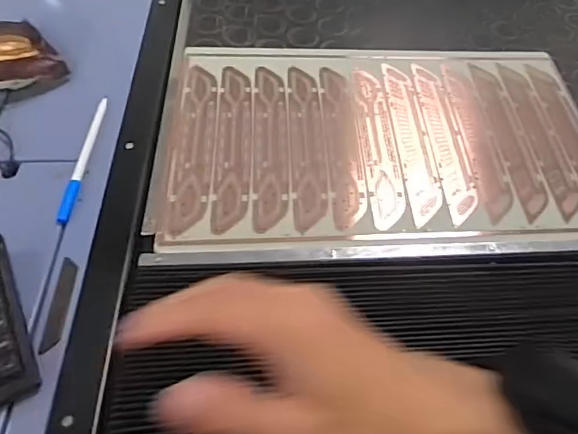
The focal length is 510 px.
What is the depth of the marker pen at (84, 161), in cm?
55.2
